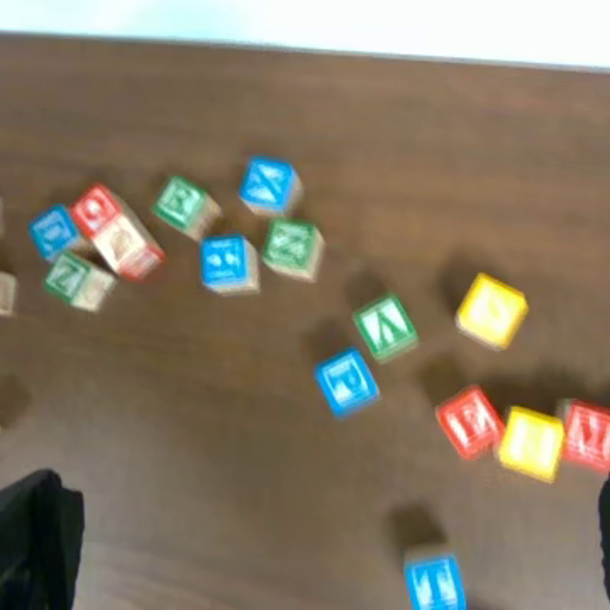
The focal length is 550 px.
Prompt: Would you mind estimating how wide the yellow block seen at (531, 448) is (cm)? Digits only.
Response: 3.2

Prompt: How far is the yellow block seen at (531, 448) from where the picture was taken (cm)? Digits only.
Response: 31.8

